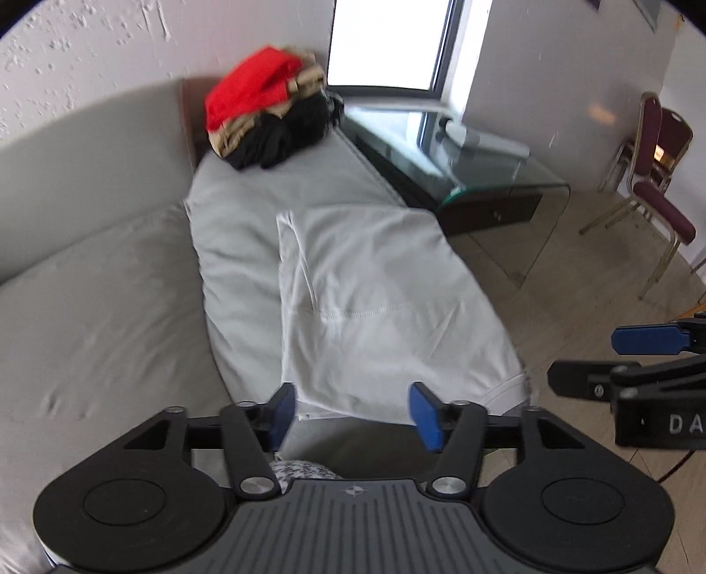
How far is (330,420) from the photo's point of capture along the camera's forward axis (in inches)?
11.44

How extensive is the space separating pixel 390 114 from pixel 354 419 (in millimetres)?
804

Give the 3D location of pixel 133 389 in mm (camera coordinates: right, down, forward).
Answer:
(-236, 86, 292)

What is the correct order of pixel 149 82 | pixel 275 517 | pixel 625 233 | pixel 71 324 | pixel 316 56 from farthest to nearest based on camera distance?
pixel 625 233 > pixel 316 56 > pixel 149 82 > pixel 71 324 > pixel 275 517

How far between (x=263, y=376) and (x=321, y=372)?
62 millimetres

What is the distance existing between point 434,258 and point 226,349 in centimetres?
25.9

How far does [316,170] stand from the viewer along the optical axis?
44.0cm

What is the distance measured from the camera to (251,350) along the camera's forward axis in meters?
0.335

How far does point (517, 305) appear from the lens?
0.991 m

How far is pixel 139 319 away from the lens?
13.94 inches

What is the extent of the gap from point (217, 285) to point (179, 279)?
6.8 cm

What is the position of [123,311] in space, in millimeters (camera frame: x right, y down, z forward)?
(-303, 1, 359)

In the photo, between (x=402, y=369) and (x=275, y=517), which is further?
(x=402, y=369)

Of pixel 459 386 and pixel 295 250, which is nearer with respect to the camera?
pixel 459 386

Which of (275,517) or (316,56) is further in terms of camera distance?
(316,56)

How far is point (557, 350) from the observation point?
899 millimetres

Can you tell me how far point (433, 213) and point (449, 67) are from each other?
0.625 m

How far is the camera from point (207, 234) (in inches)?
17.43

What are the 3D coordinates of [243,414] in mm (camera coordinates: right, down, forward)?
(-31, 30, 88)

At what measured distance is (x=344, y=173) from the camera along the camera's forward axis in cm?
44.0

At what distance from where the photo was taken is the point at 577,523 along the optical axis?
0.040 metres

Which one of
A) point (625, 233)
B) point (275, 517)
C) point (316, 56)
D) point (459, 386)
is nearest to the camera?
point (275, 517)

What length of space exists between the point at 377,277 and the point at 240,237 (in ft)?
0.629
